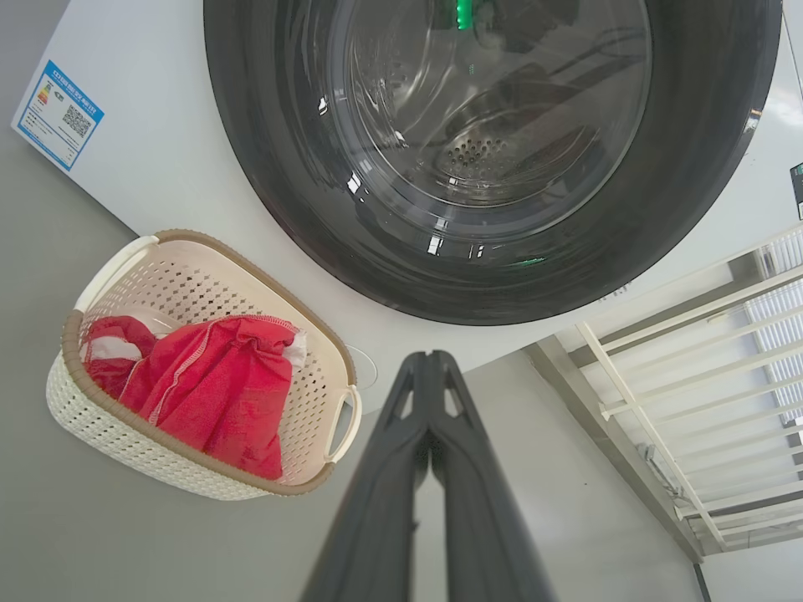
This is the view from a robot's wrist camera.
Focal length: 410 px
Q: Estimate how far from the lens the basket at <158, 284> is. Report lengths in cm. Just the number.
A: 46.4
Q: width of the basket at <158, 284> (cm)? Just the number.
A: 28.5
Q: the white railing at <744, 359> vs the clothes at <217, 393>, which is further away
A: white railing
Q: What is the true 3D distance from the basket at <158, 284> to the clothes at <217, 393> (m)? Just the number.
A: 0.169
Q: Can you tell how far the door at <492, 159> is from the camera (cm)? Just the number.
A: 44.9
